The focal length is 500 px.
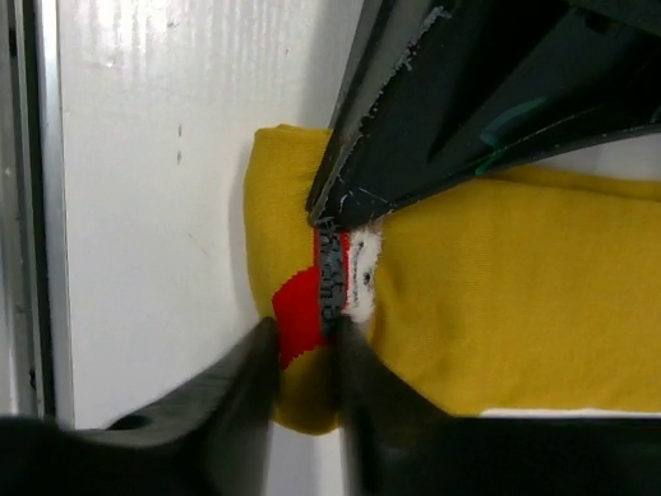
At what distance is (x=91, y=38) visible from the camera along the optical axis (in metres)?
0.141

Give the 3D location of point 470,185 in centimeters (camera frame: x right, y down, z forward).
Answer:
(4.4, -2.0, 16.1)

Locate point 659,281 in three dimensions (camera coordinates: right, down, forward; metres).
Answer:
(0.120, 0.012, 0.182)

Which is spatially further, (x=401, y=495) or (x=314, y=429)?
(x=314, y=429)

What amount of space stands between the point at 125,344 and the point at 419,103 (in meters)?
0.118

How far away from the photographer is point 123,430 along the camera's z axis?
6.9cm

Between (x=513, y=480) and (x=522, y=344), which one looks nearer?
(x=513, y=480)

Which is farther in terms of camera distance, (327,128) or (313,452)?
(313,452)

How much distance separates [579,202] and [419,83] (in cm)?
9.6

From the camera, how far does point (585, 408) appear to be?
0.194 metres

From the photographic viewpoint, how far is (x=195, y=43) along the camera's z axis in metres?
0.146

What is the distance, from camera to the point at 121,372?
0.534 ft

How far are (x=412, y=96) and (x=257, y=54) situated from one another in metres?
0.062

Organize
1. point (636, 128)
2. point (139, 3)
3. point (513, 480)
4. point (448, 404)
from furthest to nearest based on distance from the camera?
point (448, 404), point (139, 3), point (636, 128), point (513, 480)

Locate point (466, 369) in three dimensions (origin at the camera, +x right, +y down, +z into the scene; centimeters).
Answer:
(4.8, 4.3, 17.5)

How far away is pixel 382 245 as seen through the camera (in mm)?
160

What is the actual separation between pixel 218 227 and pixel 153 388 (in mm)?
59

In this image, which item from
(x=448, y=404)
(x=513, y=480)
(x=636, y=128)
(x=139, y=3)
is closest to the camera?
(x=513, y=480)

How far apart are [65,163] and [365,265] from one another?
0.308 feet

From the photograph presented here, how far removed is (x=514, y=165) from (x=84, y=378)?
146mm

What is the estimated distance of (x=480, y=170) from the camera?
5.13 inches

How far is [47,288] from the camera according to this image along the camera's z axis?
154 millimetres

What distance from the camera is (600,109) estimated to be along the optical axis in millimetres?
120
